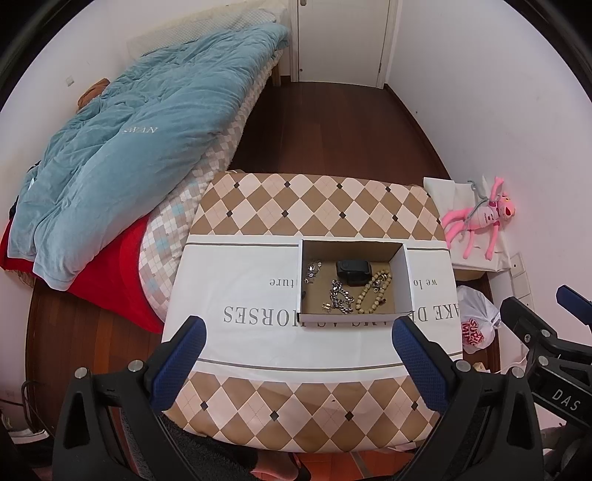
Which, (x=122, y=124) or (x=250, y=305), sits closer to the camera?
(x=250, y=305)

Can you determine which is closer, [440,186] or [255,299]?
[255,299]

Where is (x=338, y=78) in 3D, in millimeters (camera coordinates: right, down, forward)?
(401, -1695, 1739)

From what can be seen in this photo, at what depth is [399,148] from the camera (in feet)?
4.171

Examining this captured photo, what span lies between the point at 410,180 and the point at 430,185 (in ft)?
1.073

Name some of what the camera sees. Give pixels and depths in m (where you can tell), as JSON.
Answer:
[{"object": "cardboard box", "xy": [353, 284], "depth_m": 0.393}, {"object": "bead string", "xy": [370, 294]}, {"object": "silver chain", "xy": [340, 298]}, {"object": "checked table", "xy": [314, 207], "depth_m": 0.475}]

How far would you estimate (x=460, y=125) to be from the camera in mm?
840

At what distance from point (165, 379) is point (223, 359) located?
0.311 meters

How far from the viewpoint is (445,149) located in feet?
3.440

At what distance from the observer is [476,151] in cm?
76.6

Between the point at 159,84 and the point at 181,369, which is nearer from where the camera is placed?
the point at 181,369

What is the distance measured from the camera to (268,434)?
0.900 feet

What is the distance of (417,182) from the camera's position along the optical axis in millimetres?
1135

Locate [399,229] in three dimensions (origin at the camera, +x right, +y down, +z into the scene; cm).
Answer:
(21.7, -4.6, 45.0)

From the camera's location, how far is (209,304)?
1.245ft

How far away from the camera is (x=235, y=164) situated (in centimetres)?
117.6

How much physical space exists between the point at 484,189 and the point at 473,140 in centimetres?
29.0

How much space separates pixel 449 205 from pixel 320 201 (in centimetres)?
66.9
